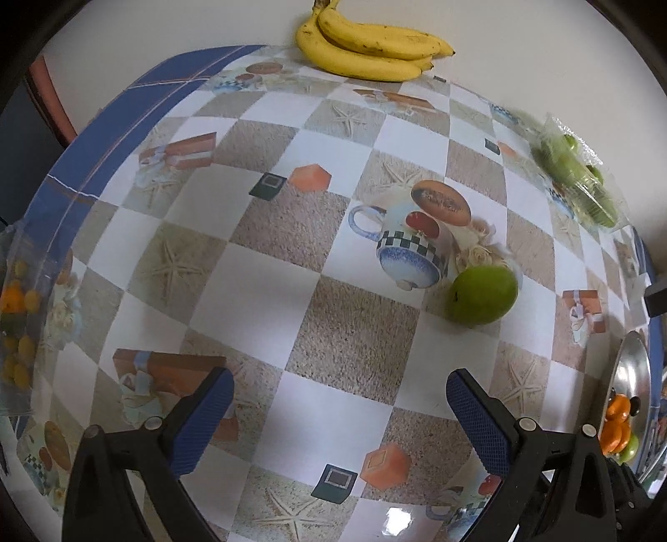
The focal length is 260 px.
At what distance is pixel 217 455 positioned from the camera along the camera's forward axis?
0.377 feet

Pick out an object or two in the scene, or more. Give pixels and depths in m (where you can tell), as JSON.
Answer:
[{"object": "bananas", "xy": [367, 51]}, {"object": "mango", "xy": [482, 295], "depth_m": 0.126}]

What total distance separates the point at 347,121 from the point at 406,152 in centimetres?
6.3

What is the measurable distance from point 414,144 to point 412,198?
0.223 feet

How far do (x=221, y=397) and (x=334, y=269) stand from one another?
97 mm

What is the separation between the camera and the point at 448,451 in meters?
0.13

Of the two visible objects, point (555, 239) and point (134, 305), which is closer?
point (134, 305)

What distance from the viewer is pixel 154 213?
0.16m

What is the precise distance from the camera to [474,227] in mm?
176

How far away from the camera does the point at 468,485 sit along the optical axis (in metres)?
0.12

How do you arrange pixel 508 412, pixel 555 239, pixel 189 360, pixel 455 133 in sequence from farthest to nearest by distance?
pixel 455 133, pixel 555 239, pixel 189 360, pixel 508 412

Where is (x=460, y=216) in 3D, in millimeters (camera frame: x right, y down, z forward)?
(95, -60, 177)

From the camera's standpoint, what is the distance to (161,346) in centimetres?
13.0

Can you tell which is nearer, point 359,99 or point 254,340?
point 254,340

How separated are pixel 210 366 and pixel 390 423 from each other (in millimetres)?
109

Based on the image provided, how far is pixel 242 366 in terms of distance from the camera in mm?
133

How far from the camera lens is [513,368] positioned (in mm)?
146

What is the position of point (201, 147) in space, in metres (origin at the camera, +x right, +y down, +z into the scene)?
(-0.121, -0.129, 0.177)
